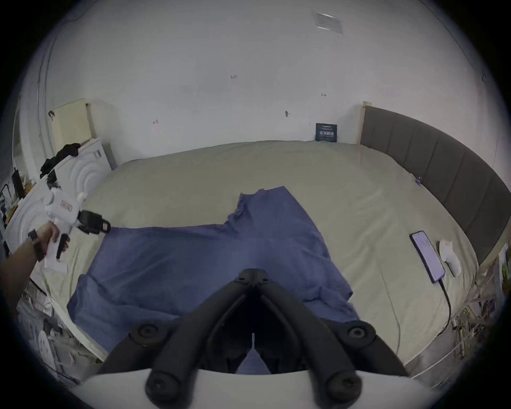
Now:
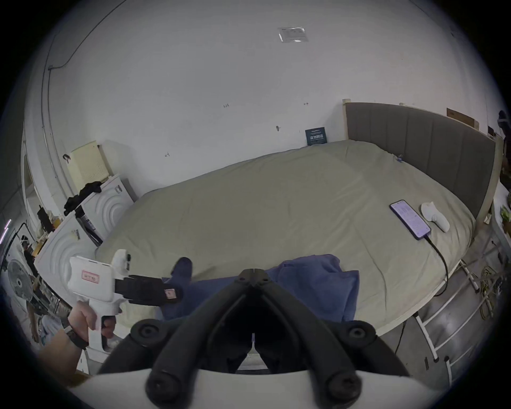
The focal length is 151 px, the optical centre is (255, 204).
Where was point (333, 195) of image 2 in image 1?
[351, 208]
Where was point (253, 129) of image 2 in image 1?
[259, 109]
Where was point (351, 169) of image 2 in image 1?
[368, 179]
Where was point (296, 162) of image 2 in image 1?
[304, 156]
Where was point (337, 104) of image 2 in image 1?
[355, 105]
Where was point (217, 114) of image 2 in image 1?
[221, 84]
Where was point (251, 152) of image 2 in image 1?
[251, 134]
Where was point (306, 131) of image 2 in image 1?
[317, 124]
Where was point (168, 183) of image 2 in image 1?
[152, 154]
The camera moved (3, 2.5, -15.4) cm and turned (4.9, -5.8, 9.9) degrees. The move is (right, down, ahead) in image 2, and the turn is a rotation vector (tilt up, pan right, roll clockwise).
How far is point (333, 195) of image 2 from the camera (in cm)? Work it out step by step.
Match in image 1: (351, 208)
Lens distortion: too large to triangulate
Estimated depth ≈ 50.4 cm
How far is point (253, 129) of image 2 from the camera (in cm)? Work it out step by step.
Match in image 1: (259, 109)
Lens distortion: too large to triangulate
Estimated depth ≈ 109.1 cm
